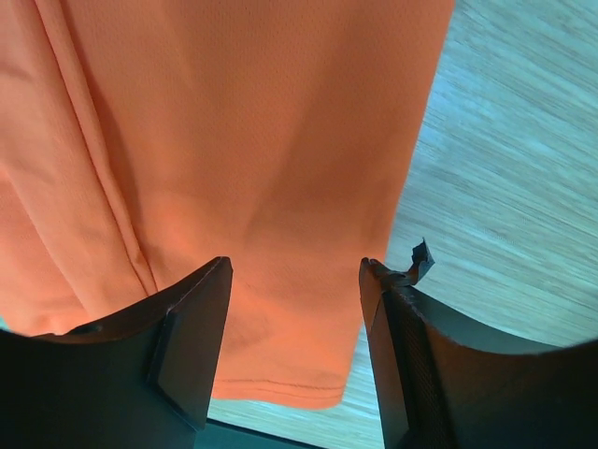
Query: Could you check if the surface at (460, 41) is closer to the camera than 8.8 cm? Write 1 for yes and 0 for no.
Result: 0
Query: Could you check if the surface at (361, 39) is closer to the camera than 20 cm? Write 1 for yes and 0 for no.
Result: 1
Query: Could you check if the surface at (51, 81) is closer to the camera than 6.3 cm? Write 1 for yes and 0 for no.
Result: 0
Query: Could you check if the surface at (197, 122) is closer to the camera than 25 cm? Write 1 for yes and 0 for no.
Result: 1
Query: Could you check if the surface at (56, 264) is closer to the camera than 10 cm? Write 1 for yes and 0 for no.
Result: 0
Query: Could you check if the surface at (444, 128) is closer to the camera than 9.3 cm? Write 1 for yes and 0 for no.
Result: 0
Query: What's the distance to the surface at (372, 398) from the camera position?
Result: 23.9 cm
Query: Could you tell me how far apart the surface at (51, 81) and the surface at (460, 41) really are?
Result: 14.1 cm
